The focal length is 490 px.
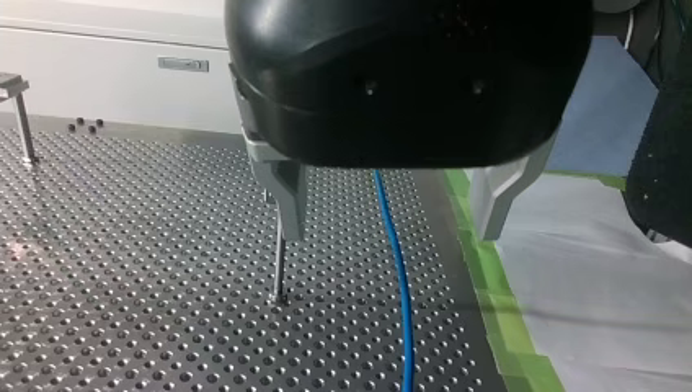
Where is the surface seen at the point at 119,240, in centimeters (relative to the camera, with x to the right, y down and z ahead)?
(-24.1, 3.0, 51.7)

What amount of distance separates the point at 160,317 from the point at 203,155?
340mm

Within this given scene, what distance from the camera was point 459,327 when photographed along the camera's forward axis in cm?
46.2

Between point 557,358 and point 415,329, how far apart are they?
127mm

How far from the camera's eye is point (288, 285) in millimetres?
486

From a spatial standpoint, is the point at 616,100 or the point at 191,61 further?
the point at 191,61

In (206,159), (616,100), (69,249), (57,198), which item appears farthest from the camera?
(616,100)

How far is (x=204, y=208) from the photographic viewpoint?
592mm

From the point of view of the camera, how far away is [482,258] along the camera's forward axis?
569 mm

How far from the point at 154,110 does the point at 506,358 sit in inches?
42.22

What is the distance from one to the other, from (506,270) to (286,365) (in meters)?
0.283

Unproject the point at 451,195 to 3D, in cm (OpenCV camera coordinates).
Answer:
(14.1, -2.3, 70.3)

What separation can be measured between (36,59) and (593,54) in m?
1.281

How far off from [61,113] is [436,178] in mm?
987

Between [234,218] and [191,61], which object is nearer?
[234,218]

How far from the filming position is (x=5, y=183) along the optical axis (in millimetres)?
589

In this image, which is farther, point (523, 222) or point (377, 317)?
point (523, 222)

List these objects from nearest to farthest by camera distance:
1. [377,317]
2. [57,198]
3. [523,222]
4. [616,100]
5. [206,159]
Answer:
[377,317]
[57,198]
[523,222]
[206,159]
[616,100]

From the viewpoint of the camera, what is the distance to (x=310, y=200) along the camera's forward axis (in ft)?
2.101

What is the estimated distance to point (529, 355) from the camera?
44.1 centimetres

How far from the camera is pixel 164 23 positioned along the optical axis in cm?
120.5

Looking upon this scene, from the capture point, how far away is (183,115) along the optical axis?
123.1 cm

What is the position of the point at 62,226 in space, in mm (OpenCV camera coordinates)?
(-306, 16, 528)
